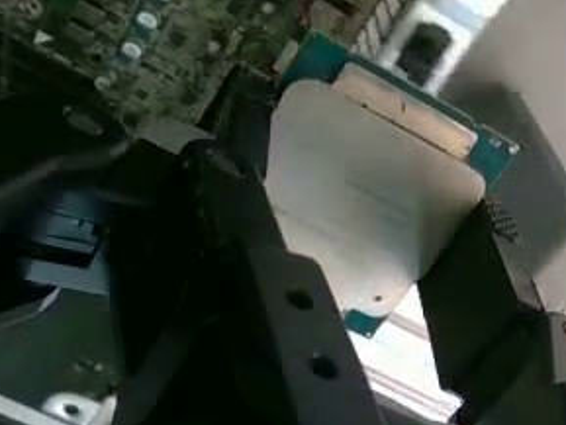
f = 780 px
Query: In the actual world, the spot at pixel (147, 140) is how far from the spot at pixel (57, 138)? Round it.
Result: 2 centimeters
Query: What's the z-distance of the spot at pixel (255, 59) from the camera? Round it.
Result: 34 centimeters
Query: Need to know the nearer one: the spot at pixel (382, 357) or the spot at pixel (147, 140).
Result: the spot at pixel (147, 140)
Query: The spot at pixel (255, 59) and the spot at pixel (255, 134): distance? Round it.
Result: 21 centimeters
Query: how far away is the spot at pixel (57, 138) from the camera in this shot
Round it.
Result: 10 centimeters
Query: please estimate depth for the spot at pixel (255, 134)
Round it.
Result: 13 centimeters
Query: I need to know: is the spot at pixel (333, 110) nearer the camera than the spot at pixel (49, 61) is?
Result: yes
